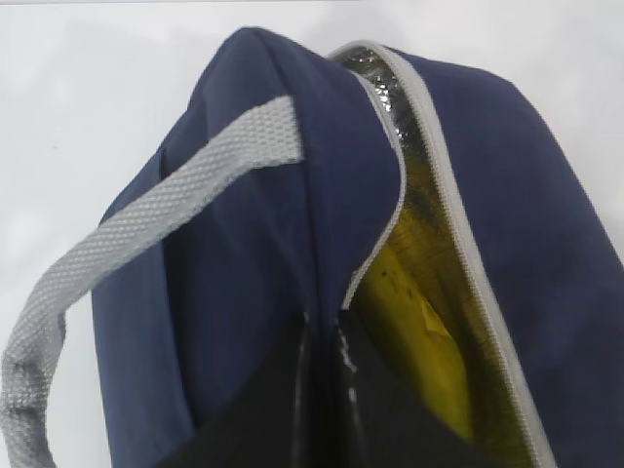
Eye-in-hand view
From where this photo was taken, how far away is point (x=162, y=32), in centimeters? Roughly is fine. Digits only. 42
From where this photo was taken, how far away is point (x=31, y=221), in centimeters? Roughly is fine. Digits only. 33
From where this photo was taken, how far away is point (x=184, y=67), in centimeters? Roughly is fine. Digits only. 42
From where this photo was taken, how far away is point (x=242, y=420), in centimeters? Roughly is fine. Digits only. 7
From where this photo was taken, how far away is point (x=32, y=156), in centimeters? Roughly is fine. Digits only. 35
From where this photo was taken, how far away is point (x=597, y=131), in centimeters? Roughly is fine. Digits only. 43
